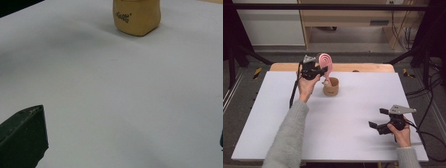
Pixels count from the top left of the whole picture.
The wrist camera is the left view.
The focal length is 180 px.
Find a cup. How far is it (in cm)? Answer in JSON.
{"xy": [136, 16], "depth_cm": 28.0}
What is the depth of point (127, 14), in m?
0.284
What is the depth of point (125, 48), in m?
0.287
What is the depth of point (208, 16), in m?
0.317
